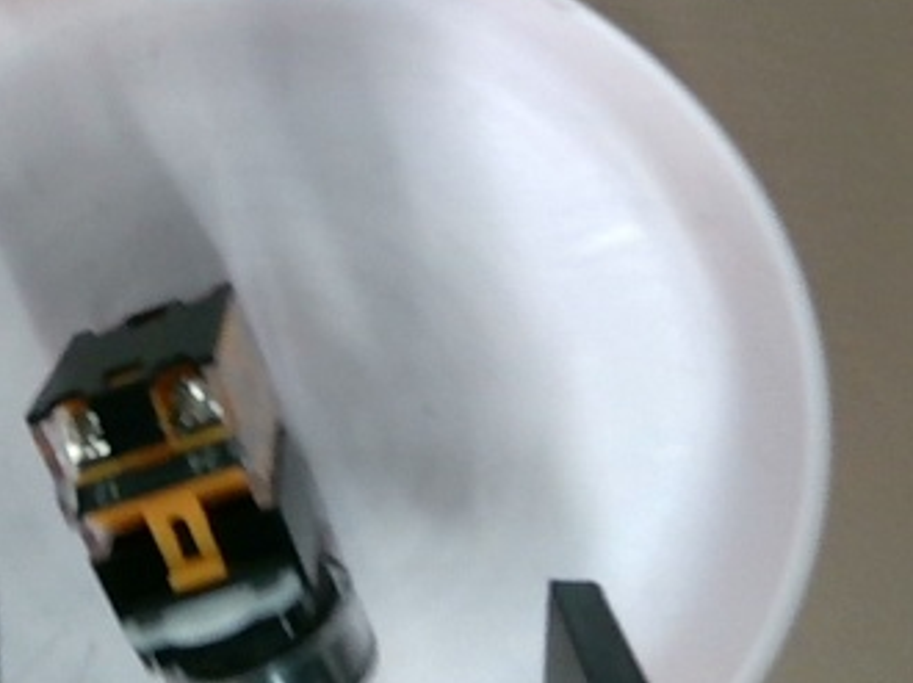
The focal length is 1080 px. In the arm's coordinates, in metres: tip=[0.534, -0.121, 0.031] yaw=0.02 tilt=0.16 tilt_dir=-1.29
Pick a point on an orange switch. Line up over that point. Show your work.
Orange switch: at (183, 515)
Where the gripper would land: (279, 617)
Error right in the picture: about -0.013 m
Error up in the picture: about 0.020 m
Picture right, in the arm's axes = (cos(yaw), sin(yaw)) = (cos(0.02), sin(0.02)) = (1.000, 0.020)
Picture up, in the arm's axes = (-sin(yaw), cos(yaw)) = (-0.020, 1.000)
Move = error right * picture right + error up * picture up = -0.013 * (1.000, 0.020) + 0.020 * (-0.020, 1.000) = (-0.013, 0.020) m
Goal = tip + move = (0.534, -0.121) + (-0.013, 0.020) = (0.521, -0.101) m
Distance to move = sqrt((-0.013)^2 + 0.020^2) = 0.024 m
Lined up already (within 0.02 m)? 0.024 >= 0.02, so no
